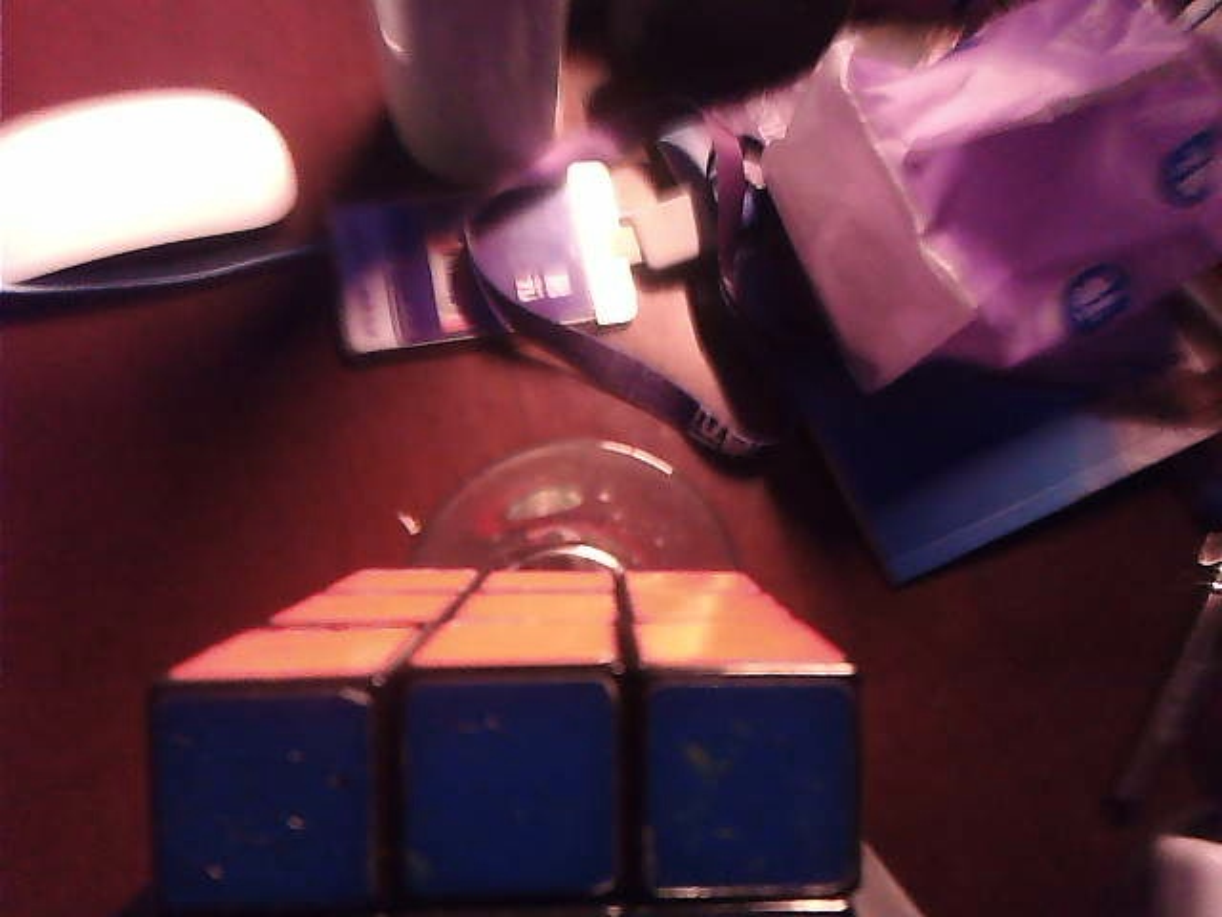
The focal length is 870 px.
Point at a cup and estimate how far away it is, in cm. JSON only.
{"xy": [468, 65], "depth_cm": 27.5}
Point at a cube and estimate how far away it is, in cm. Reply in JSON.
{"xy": [270, 744], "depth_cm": 7.0}
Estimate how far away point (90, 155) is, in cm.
31.1
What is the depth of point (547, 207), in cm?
32.8
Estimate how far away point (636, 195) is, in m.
0.339
